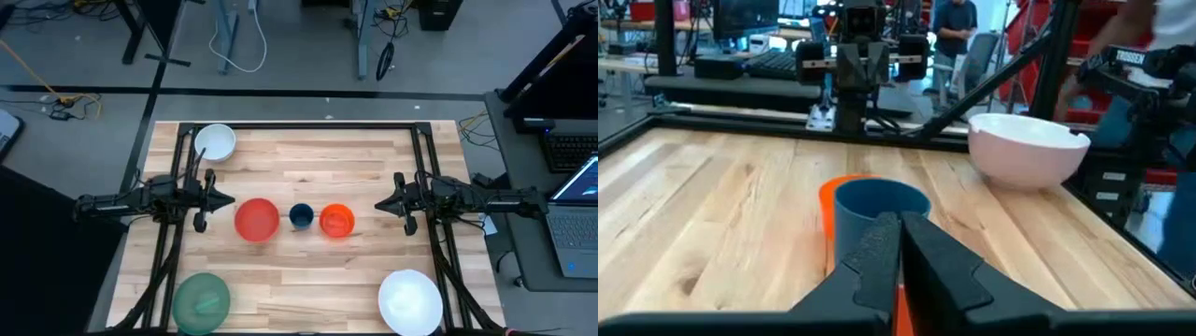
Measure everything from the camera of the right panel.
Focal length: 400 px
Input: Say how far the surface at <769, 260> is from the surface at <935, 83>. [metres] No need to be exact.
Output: roughly 3.75 metres
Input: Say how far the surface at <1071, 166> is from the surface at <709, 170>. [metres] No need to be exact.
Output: roughly 0.53 metres
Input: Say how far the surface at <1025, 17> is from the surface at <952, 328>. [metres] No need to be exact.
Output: roughly 3.07 metres
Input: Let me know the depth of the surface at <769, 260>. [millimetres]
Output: roughly 391 millimetres
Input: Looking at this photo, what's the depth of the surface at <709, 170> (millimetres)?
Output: roughly 566 millimetres
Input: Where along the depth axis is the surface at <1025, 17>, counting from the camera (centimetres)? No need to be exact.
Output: roughly 281 centimetres
